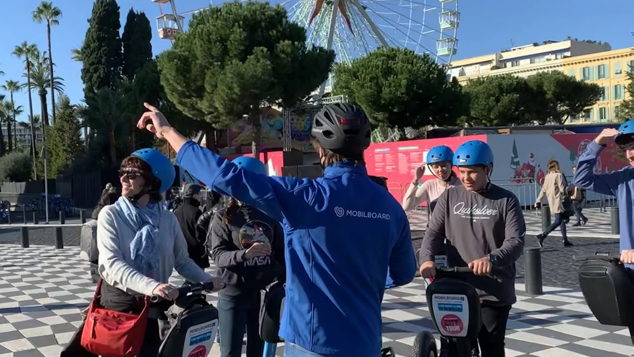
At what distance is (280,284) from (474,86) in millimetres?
47870

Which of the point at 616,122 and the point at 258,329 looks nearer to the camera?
the point at 258,329

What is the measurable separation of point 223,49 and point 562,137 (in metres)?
17.3

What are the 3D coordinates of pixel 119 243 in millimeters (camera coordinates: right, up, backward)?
(-928, -306, -2807)

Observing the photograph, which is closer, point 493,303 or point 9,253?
point 493,303

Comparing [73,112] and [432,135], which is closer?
[432,135]

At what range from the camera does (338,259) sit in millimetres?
2045

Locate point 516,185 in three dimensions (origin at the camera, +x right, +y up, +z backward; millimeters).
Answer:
(6181, -230, -18547)

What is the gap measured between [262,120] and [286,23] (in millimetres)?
8328

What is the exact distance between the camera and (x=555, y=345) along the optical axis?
529 centimetres

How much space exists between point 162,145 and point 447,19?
21.3 meters

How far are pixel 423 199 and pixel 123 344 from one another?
3.59 meters

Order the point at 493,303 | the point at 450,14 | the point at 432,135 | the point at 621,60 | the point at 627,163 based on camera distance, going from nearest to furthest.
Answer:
1. the point at 493,303
2. the point at 627,163
3. the point at 432,135
4. the point at 450,14
5. the point at 621,60

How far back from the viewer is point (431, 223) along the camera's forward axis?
11.7ft

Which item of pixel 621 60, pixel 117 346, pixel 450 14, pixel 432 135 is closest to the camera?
pixel 117 346

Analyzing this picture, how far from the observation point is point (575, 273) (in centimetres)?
877

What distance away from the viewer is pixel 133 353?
8.79 ft

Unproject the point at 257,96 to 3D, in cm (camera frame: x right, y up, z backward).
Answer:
(-297, 410, -2981)

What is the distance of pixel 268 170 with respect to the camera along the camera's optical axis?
89.2 ft

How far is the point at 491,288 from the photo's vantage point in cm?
324

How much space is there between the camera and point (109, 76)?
43844 mm

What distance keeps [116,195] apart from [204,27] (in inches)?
1015

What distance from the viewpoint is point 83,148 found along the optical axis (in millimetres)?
36938
